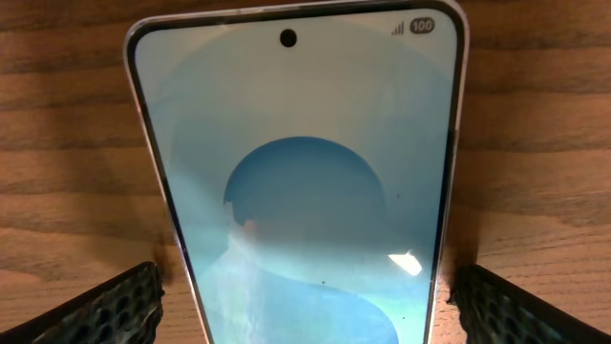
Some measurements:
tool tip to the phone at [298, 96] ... 5.7 cm
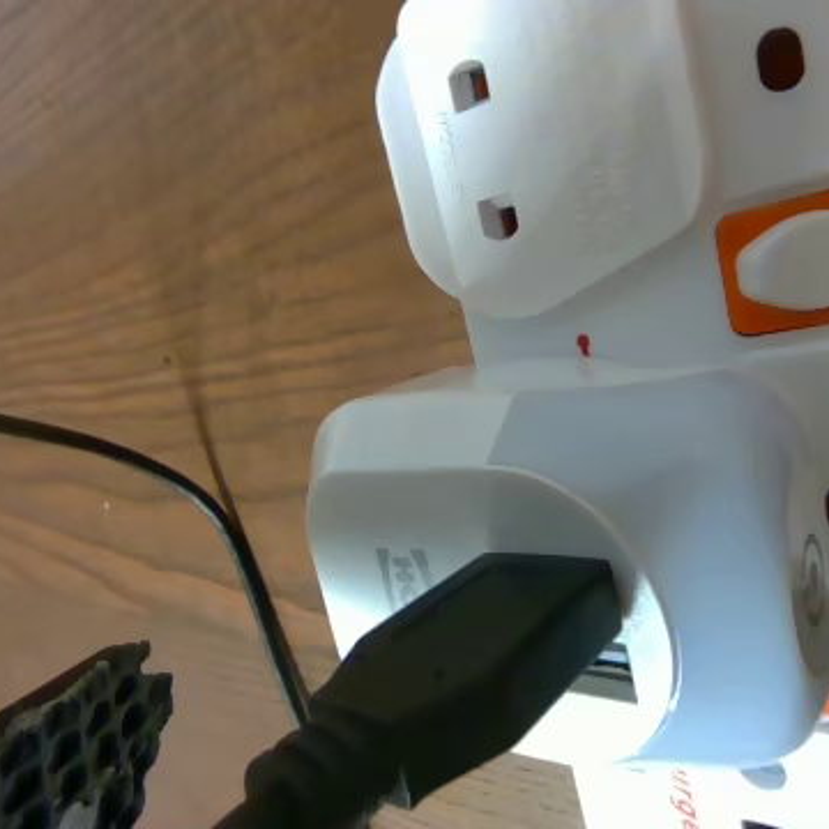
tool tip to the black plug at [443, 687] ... 4.0 cm
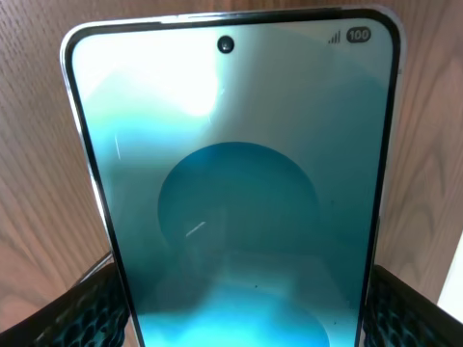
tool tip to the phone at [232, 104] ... 5.6 cm
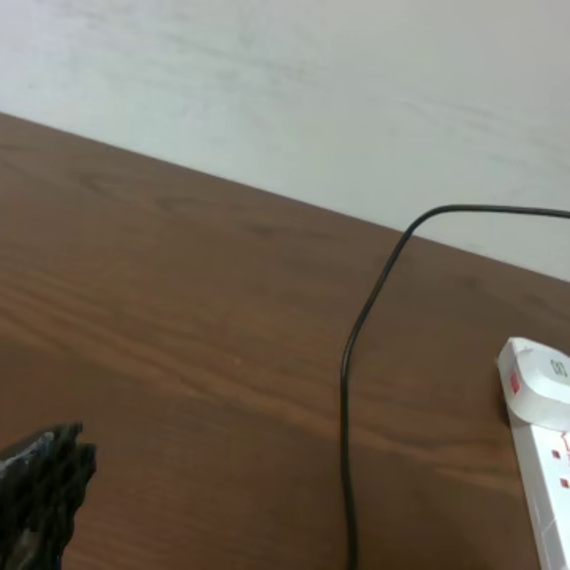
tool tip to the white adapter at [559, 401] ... 28.2 cm
